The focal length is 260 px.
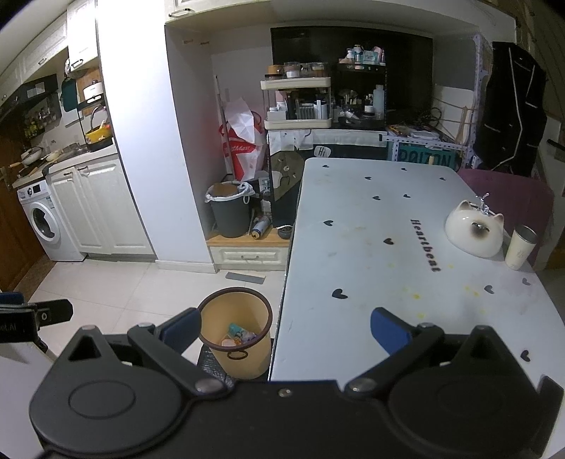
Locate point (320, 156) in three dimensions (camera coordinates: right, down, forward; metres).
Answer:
(0.152, -0.432, 1.211)

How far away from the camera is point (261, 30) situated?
3.630 feet

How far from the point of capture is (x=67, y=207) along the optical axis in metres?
1.42

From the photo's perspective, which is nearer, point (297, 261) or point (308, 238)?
point (297, 261)

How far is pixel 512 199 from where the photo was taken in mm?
910

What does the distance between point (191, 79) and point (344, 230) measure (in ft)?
3.72

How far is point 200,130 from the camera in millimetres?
1279

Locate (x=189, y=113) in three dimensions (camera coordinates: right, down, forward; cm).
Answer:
(-49.9, -67.2, 114.5)

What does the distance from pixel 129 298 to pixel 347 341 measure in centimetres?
155.2

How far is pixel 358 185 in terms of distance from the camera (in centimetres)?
86.0

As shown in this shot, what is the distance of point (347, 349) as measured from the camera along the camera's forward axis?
401 millimetres

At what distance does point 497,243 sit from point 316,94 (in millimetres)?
1002

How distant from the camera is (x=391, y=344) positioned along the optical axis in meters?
0.10

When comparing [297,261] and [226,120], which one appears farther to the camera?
[226,120]

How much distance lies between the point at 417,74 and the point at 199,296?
182.9cm

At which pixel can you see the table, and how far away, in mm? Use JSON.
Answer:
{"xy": [406, 254], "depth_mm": 574}

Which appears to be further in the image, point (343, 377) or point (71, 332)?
point (71, 332)

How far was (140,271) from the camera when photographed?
1653 mm
